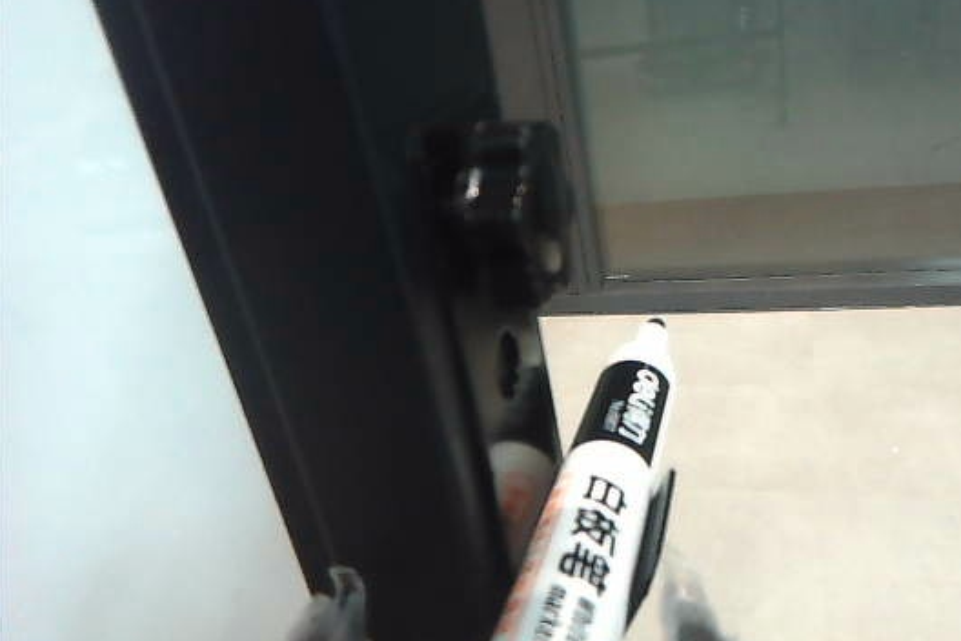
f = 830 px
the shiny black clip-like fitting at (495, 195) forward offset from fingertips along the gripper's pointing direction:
1.9 cm
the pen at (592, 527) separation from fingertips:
1.8 cm
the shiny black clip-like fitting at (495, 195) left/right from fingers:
0.2 cm to the left
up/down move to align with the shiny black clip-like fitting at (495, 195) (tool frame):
4.2 cm up
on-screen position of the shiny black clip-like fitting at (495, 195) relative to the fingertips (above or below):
above
